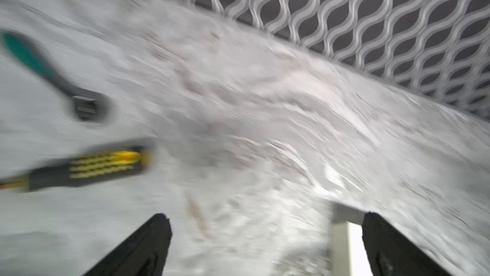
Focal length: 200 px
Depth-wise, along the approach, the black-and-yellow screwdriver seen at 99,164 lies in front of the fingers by 0.086 meters.
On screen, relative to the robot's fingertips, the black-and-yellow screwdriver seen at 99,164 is higher.
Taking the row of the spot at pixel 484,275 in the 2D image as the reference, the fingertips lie above it.
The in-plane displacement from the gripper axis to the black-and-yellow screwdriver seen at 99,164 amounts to 0.156 meters to the left and 0.040 meters down.
